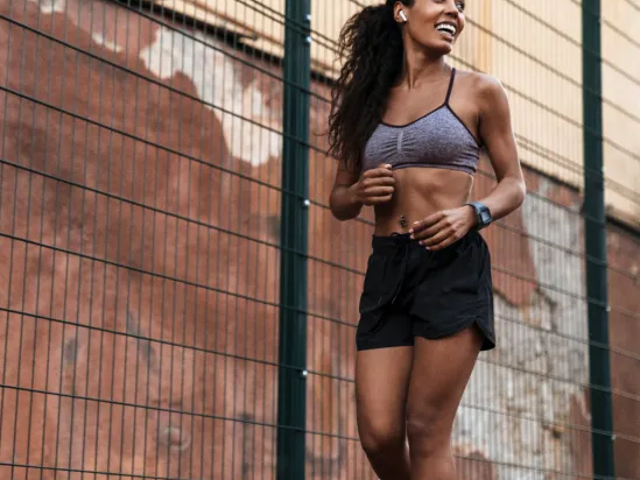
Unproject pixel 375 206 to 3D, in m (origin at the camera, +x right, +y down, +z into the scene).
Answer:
(0.15, -0.09, 3.38)

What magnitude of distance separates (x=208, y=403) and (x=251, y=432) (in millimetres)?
494

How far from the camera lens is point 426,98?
3.40m

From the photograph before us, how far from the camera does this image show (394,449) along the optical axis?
3.28 m

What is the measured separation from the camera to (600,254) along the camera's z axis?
21.3 ft

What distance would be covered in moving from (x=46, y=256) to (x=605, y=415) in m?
2.88

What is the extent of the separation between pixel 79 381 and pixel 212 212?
1047mm

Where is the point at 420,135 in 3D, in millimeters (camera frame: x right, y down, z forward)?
(261, -272, 3319)

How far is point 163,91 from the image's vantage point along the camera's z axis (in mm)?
6063

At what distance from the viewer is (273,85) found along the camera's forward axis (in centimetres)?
632

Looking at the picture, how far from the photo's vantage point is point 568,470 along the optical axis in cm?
746

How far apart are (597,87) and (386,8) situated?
3341mm

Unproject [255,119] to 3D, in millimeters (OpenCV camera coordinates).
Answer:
(-310, -584, 6147)

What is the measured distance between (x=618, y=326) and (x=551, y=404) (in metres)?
1.05

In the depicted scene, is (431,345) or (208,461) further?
(208,461)

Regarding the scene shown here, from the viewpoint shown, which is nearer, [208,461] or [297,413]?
[297,413]

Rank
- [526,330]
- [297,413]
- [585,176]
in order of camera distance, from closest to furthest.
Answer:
1. [297,413]
2. [585,176]
3. [526,330]

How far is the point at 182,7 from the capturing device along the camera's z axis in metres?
5.87

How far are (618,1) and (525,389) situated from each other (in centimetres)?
258

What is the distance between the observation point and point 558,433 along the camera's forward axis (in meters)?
7.61

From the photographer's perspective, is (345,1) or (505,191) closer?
(505,191)

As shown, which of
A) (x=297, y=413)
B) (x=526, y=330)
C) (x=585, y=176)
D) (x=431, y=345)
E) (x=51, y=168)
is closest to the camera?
(x=431, y=345)

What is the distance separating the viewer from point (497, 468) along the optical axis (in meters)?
7.04
